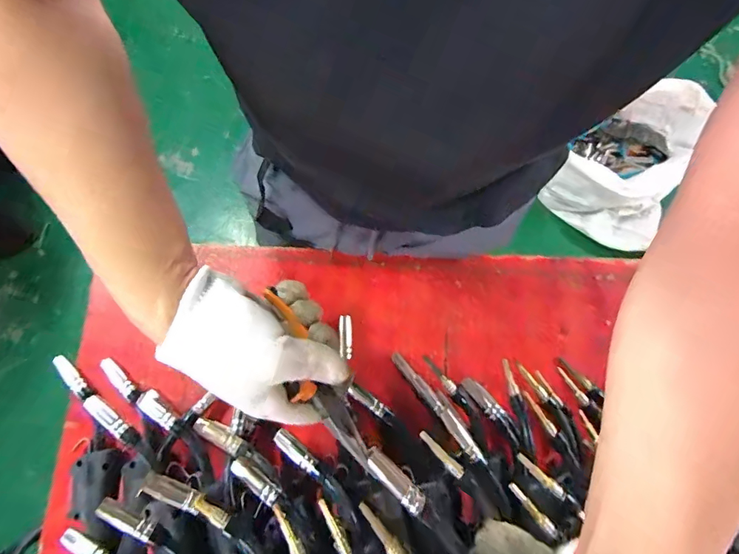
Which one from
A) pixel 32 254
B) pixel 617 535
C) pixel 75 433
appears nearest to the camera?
pixel 617 535

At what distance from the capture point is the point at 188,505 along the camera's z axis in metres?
0.388

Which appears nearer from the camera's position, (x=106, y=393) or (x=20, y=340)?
(x=106, y=393)

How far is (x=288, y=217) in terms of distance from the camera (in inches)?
22.25

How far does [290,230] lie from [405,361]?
226 millimetres

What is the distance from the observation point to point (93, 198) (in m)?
0.258

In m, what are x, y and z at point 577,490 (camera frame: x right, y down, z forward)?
(0.209, 0.212, 0.466)

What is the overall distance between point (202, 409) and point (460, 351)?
31.5 centimetres

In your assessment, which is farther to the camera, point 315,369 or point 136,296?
point 315,369

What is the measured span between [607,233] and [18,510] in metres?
1.864

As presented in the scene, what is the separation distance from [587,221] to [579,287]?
38.98 inches

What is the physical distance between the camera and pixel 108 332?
1.761ft

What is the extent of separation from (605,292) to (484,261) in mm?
150

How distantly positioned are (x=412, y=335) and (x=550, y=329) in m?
0.173

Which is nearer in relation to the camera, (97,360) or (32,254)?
(97,360)

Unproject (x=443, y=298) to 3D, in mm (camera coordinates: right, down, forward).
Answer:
(95, 25, 570)

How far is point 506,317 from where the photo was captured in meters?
0.569

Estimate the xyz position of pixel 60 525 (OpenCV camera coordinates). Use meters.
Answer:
(-0.336, 0.268, 0.484)

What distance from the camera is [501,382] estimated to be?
54.1cm

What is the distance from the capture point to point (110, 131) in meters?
0.268

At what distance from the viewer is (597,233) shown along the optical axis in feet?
4.638

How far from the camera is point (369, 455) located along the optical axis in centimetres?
34.1

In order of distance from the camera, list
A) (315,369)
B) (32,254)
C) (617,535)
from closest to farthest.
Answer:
(617,535), (315,369), (32,254)
